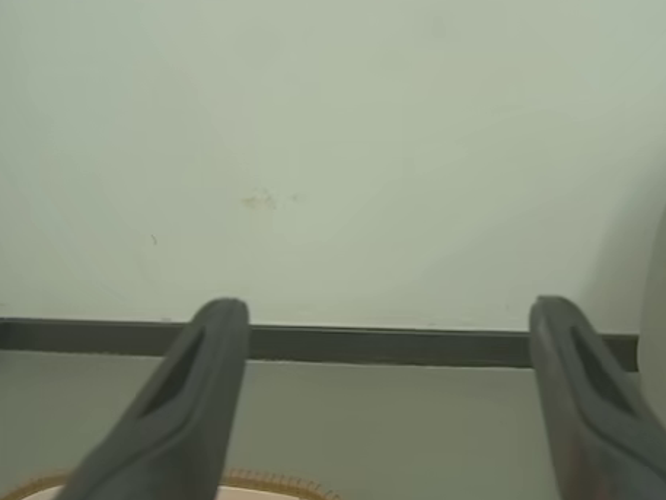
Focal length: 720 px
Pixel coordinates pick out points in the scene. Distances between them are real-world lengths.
**Question:** Measure how far pixel (3, 210) and pixel (468, 233) are from each other.
**Answer:** 19.5 inches

**Question:** How far away does pixel (59, 219) sit from the point where this was shot?
**Answer:** 31.0 inches

**Question:** Which is the far one, pixel (363, 102) or pixel (168, 263)?
**Answer:** pixel (168, 263)

**Question:** pixel (3, 210) further from lens than pixel (468, 233)
Answer yes or no.
**Answer:** yes

**Question:** Guess how far pixel (486, 231) is from the lens.
**Answer:** 25.8 inches

